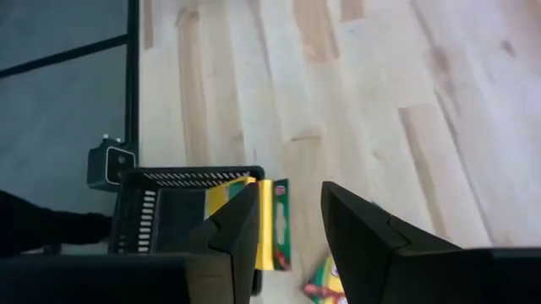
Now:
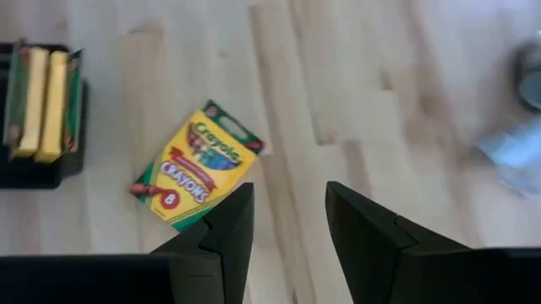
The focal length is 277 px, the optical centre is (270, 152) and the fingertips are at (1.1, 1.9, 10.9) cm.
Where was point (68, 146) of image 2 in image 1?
[283, 266]
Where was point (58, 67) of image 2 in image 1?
[267, 192]
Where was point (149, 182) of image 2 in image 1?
[321, 284]
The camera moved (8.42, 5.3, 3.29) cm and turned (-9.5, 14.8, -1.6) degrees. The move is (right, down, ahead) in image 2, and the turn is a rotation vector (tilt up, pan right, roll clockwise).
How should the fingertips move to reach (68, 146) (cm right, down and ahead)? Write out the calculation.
Same point in image 1: (283, 266)
Lens distortion: small
Corrected for the turn = (283, 266) rotated by (9.5, -14.8, 1.6) degrees = (209, 216)
Disparity in x = 209 − 68 = 141 px
Pixels from centre = 209 − 270 = -61 px
Depth = (focal length × move right − pixels from centre × move ahead) ÷ disparity = (277 × 8.42 − (-61) × 3.29) ÷ 141 = (2332.34 − (-200.69)) ÷ 141 = 2533.03 ÷ 141 = 18.0 cm
Right of the camera = (x − centre x) × depth ÷ focal length = (68 − 270) × 18.0 ÷ 277 = -13.1 cm
Down from the camera = (y − centre y) × depth ÷ focal length = (146 − 152) × 18.0 ÷ 277 = -0.4 cm
Offset = (right, down, depth) − fingertips = (-13.1, -0.4, 18.0) − (1.1, 1.9, 10.9) = (-14.2, -2.3, 7.1) cm
Would the fingertips close on that exact spot? no
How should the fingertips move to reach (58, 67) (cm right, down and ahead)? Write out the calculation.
Same point in image 1: (267, 192)
Lens distortion: small
Corrected for the turn = (267, 192) rotated by (9.5, -14.8, 1.6) degrees = (193, 145)
Disparity in x = 193 − 58 = 135 px
Pixels from centre = 193 − 270 = -77 px
Depth = (focal length × move right − pixels from centre × move ahead) ÷ disparity = (277 × 8.42 − (-77) × 3.29) ÷ 135 = (2332.34 − (-253.33)) ÷ 135 = 2585.67 ÷ 135 = 19.2 cm
Right of the camera ≈ -14.9 cm
Down from the camera ≈ -5.9 cm
Offset = (right, down, depth) − fingertips = (-14.9, -5.9, 19.2) − (1.1, 1.9, 10.9) = (-16.0, -7.8, 8.3) cm
Would the fingertips close on that exact spot? no
